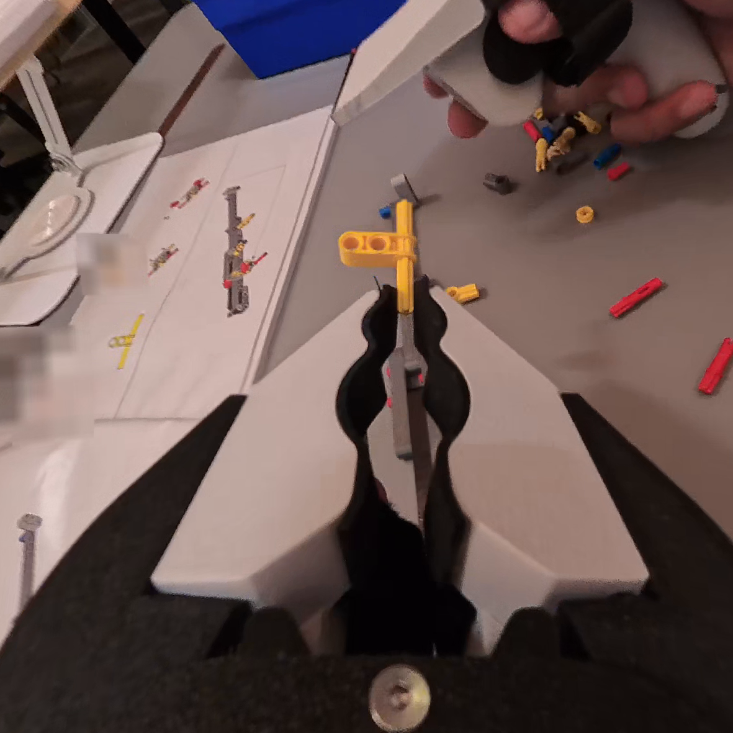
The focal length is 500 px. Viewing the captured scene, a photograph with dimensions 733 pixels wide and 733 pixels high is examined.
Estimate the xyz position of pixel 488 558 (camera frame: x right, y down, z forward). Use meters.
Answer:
(0.017, 0.026, 0.068)

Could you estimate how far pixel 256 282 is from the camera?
0.317 m

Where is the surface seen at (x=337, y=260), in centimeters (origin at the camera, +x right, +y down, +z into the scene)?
(-1.5, -6.4, 30.0)

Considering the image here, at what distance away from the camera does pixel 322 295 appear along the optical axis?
0.292 meters

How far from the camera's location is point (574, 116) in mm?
261

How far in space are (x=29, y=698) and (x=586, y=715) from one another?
0.058 meters

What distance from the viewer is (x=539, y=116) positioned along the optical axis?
0.906 ft

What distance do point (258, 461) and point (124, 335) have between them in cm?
30.4

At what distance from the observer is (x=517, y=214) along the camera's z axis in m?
0.253

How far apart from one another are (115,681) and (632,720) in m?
0.054

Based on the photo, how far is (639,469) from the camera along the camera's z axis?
78 millimetres

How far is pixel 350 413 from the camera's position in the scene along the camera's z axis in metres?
0.095

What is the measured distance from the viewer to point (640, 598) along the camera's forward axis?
0.201 feet

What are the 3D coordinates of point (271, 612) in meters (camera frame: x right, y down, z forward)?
(-0.011, 0.029, 0.062)

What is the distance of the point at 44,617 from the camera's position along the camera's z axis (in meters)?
0.065
